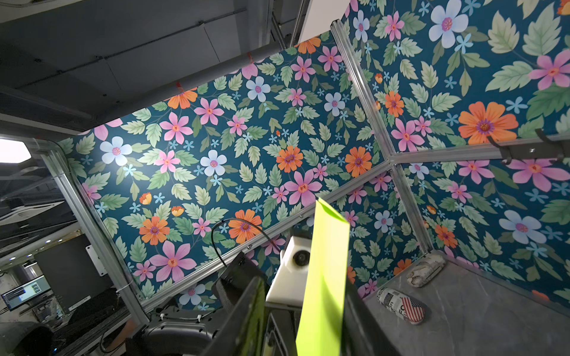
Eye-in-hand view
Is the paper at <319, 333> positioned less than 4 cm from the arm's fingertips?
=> yes
